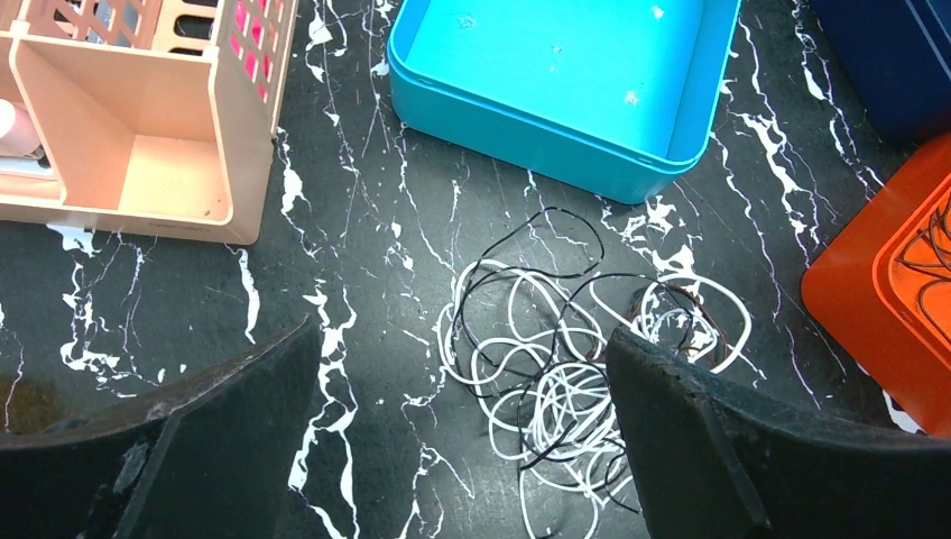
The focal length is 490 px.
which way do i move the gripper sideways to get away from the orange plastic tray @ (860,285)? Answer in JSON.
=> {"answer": "left"}
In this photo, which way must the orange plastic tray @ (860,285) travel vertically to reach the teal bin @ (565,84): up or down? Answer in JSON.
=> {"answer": "up"}
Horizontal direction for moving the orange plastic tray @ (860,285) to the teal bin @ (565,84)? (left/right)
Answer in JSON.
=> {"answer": "left"}
